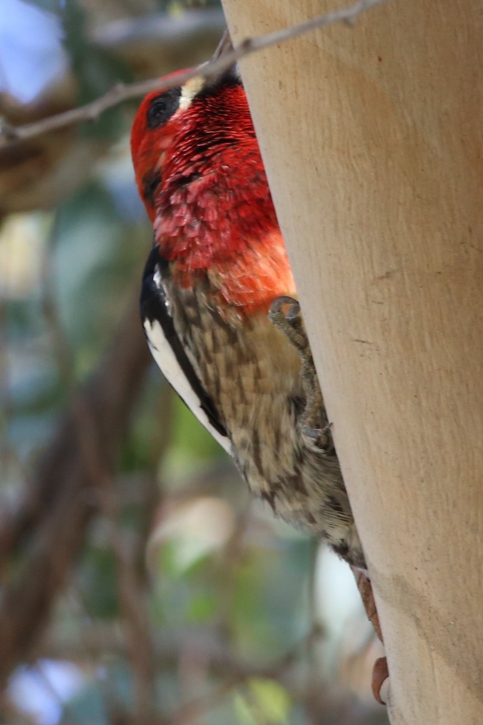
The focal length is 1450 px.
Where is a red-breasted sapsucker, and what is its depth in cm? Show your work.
Location: (232, 304)
Edge pixels: (167, 90), (345, 558)
Span in pixels = √((345 - 167)² + (558 - 90)²) = 501 px
Real span ≈ 14.5 cm
Depth = focal length × real span / span in pixels = 1450 × 14.5 / 501 = 42.0 cm
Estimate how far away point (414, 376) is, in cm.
31.8
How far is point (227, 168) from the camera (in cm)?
42.3
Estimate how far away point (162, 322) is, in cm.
43.2
